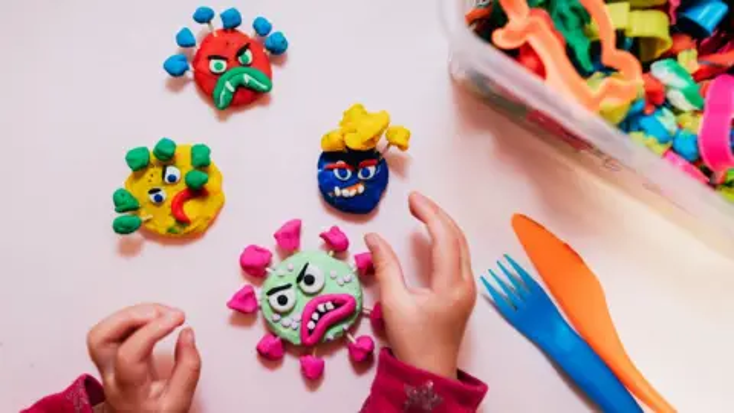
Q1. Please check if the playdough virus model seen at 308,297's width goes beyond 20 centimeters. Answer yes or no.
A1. no

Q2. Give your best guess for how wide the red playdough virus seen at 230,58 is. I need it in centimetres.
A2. About 7.1 centimeters across.

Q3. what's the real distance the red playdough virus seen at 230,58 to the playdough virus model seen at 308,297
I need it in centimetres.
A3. About 15.5 centimeters apart.

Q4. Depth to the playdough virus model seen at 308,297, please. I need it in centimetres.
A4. It's roughly 70.3 centimeters from the lens.

